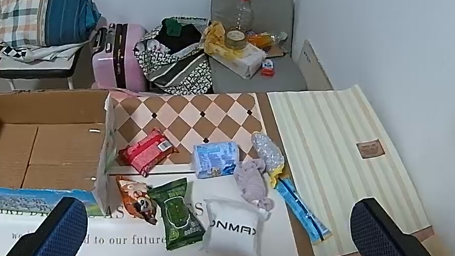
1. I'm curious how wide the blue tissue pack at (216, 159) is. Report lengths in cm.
around 9.5 cm
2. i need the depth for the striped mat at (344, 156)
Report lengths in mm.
around 704 mm
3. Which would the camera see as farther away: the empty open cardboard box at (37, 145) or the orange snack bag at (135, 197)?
the empty open cardboard box
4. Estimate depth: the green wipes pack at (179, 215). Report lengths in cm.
around 53.8 cm
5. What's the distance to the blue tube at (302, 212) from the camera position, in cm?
around 57.6 cm
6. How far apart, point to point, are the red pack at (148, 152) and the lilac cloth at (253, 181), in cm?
around 22.0 cm
